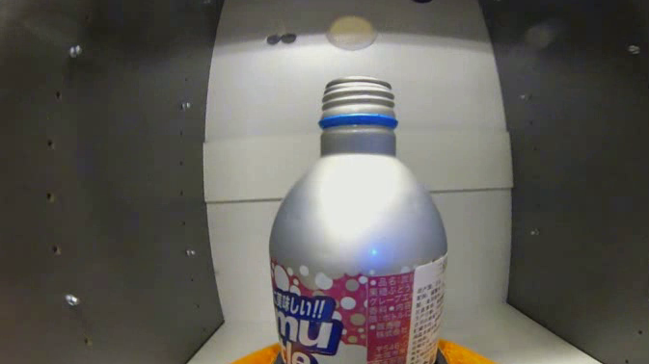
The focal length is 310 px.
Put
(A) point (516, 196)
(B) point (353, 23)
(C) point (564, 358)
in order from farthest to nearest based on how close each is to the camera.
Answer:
(B) point (353, 23)
(A) point (516, 196)
(C) point (564, 358)

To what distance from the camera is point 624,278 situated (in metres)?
0.127

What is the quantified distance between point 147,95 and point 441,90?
0.982 feet

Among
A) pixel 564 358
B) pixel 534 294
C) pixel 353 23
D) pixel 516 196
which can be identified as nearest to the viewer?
pixel 564 358

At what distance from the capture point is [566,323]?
0.183 metres

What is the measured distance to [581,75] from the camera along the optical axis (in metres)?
0.172

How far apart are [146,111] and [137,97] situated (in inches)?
0.69

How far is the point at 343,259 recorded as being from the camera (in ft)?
0.261

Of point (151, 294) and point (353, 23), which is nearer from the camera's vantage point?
point (151, 294)

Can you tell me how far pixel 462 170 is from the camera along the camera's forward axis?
0.309 m

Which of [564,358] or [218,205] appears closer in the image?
[564,358]

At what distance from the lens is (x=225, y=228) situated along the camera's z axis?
32.4 cm

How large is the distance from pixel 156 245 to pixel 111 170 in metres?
0.083

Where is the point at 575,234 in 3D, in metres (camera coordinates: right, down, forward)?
(0.208, 0.046, 0.192)

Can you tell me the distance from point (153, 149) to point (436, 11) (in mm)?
377

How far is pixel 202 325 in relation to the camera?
27.2cm

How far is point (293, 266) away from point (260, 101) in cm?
28.6

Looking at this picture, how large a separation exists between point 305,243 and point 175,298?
22.2 centimetres

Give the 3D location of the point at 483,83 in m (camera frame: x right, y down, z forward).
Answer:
(0.184, -0.140, 0.317)

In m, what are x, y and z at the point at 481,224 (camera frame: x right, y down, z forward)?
(0.172, 0.052, 0.305)

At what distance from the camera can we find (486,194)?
0.306 metres

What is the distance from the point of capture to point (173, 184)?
26.4cm
